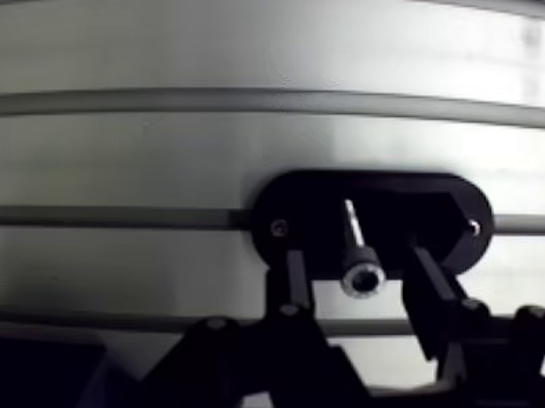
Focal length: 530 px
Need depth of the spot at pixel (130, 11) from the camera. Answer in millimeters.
200 mm
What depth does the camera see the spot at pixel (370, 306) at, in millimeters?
233 mm
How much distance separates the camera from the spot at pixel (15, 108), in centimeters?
21.2 cm
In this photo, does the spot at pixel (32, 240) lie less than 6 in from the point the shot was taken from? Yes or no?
no
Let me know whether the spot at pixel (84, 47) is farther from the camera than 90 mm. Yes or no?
yes
